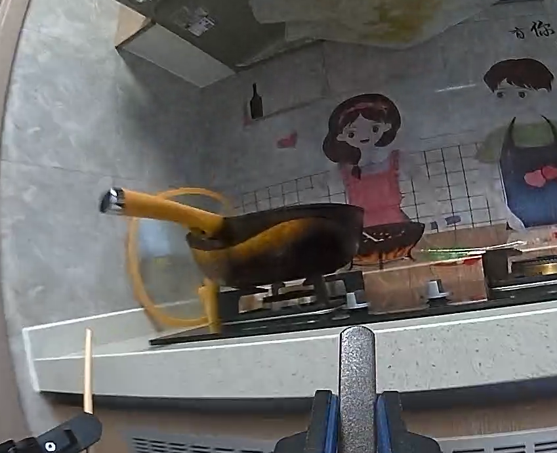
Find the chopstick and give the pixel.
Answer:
(87, 373)

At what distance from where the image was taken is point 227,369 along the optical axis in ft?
1.208

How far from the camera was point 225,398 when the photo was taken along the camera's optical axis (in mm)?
370

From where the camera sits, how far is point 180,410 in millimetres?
428

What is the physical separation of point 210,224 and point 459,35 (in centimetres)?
74.7

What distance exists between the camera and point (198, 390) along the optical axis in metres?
0.385

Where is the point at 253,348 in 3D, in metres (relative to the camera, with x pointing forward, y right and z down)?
(0.356, -0.024, 0.110)

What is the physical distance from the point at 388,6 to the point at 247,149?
1.718 ft

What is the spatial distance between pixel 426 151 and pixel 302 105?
341mm

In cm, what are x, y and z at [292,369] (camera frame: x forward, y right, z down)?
(33.7, 1.0, 12.4)

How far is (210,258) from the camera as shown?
622 millimetres

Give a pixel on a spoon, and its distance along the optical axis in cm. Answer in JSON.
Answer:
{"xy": [356, 444], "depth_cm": 10.2}

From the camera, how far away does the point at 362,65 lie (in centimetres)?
94.5

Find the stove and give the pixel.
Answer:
[423,299]

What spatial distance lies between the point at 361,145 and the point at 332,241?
0.399 m

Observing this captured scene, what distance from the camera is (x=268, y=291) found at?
0.683 meters

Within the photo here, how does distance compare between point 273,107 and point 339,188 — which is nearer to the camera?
point 339,188

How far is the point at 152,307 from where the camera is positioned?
31.58 inches

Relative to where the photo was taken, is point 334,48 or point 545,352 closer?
point 545,352

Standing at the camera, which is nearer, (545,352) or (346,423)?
(346,423)
